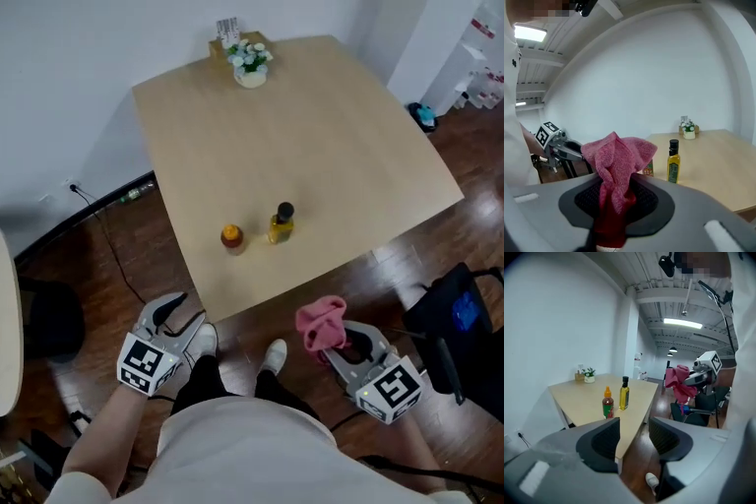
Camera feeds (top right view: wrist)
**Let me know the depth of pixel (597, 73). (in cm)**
Roughly 130.8 cm from the viewpoint.

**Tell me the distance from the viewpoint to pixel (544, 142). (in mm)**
187 mm.

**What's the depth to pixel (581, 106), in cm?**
Roughly 162.3 cm from the viewpoint.

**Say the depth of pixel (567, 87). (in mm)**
Close to 1706 mm.

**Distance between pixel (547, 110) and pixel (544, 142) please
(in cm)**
The distance is about 407.7 cm.

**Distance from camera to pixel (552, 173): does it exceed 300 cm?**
no

